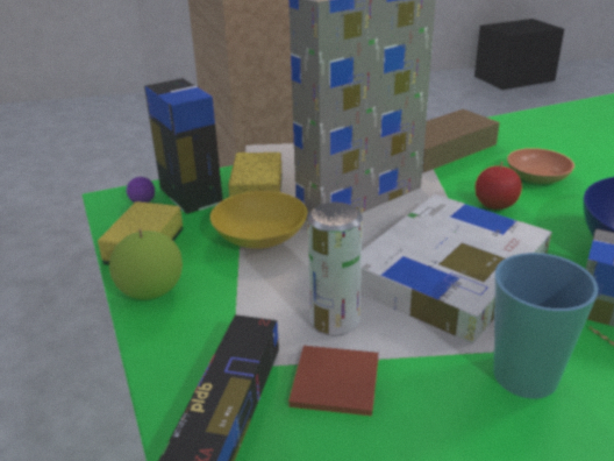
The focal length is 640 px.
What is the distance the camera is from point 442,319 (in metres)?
0.660

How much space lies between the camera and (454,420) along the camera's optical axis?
0.565 meters

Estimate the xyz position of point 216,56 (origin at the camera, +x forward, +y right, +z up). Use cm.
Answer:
(198.8, -28.1, 54.1)

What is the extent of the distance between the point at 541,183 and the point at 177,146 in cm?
52.3

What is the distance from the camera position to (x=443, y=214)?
80.0cm

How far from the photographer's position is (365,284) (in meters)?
0.712

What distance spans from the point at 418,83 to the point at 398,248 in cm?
24.5

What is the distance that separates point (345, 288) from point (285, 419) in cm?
13.8

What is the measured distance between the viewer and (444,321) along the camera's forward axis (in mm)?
659

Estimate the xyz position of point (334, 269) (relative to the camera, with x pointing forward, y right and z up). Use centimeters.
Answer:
(61.6, 2.6, -3.8)

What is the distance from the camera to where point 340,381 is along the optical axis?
1.965ft

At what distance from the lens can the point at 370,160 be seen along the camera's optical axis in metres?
0.847

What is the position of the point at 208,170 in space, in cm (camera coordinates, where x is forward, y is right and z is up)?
(87.8, -13.5, 8.2)

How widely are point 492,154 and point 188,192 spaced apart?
0.498 m

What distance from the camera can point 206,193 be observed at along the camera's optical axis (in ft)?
2.926

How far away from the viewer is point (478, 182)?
2.847 feet
